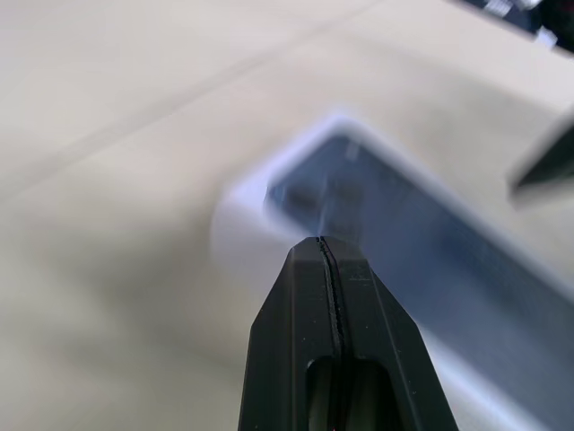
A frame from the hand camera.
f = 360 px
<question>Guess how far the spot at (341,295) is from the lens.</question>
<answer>6.6 cm</answer>
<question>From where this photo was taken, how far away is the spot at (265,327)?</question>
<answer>6.3 cm</answer>
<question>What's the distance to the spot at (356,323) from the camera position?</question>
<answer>6.1 cm</answer>
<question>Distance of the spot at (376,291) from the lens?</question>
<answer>6.7 cm</answer>
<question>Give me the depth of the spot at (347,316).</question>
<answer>6.2 cm</answer>
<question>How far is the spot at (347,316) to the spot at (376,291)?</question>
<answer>0.9 cm</answer>
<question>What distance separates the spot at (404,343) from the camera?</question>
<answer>6.0 cm</answer>
